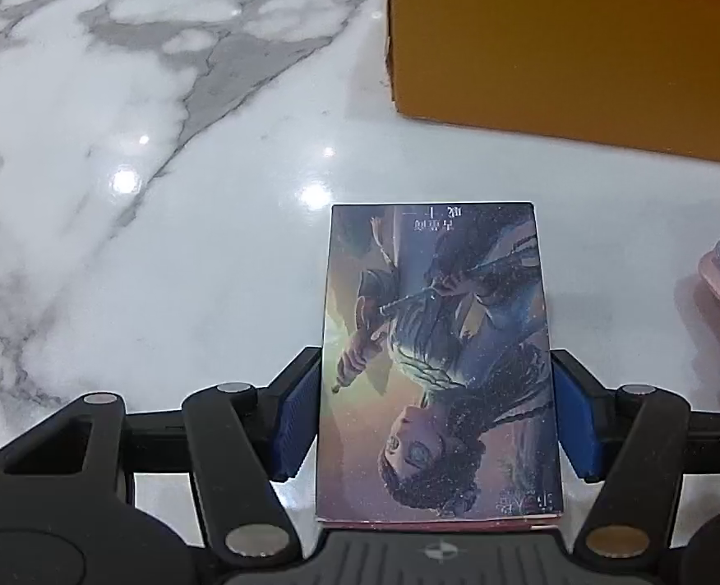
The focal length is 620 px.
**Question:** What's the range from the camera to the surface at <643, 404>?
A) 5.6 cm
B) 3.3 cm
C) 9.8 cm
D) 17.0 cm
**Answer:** C)

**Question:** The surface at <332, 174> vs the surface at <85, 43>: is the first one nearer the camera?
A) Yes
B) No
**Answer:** A)

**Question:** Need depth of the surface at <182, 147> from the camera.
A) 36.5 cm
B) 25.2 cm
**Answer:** B)

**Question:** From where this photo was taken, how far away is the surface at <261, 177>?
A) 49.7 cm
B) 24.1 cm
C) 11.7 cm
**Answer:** B)

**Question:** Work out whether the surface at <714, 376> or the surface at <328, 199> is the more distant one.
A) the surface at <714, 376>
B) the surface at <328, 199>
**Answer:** B)

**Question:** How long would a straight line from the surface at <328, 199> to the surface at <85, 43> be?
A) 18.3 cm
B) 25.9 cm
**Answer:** A)

